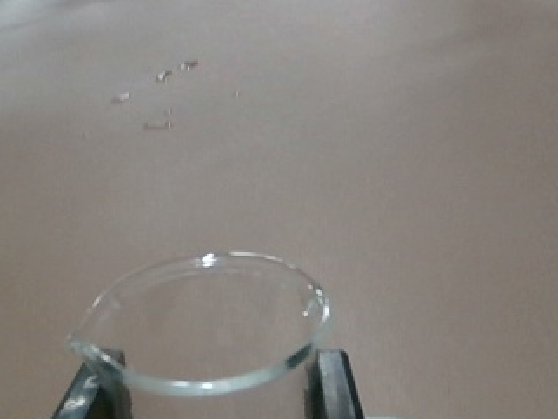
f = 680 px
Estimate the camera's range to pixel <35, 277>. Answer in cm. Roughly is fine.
39 centimetres
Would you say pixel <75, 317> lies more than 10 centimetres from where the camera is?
yes
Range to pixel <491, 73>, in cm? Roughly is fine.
49 centimetres
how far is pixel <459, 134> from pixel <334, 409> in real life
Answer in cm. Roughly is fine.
32 centimetres
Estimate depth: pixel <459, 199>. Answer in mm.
366 millimetres
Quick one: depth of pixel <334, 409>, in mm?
135 millimetres
